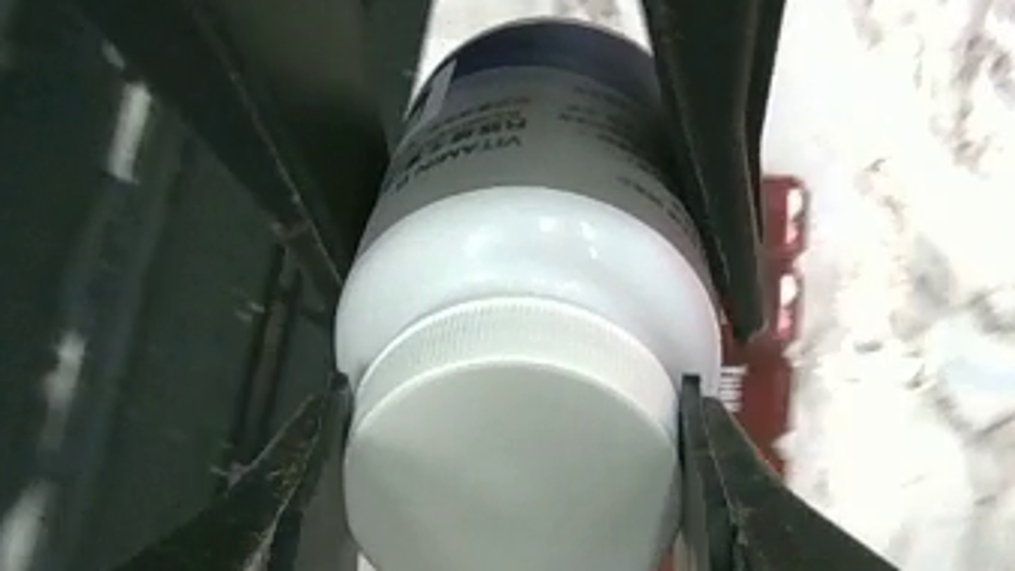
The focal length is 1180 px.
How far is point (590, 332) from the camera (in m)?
0.129
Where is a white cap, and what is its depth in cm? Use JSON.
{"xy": [505, 476], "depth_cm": 12.9}
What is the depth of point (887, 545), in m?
0.365
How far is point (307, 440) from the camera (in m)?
0.129
